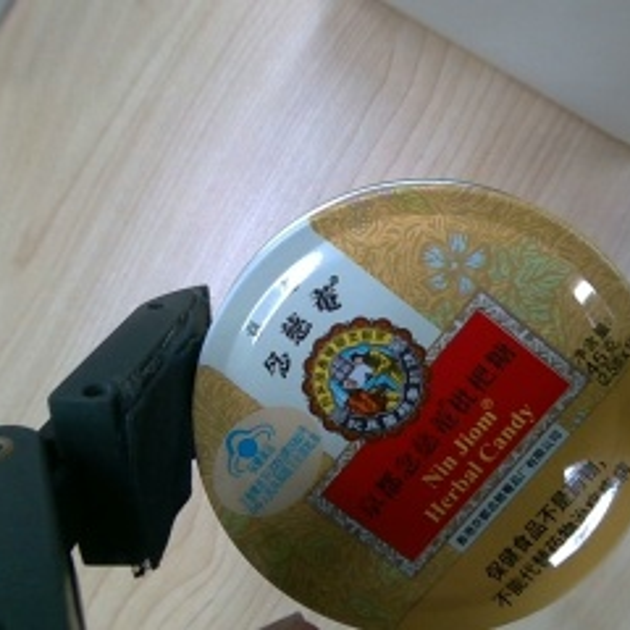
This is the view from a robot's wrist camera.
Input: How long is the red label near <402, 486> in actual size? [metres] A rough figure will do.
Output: About 0.04 m, I think.
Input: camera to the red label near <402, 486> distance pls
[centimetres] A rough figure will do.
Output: The depth is 8 cm.
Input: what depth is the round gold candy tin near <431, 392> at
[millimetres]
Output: Its depth is about 82 mm.
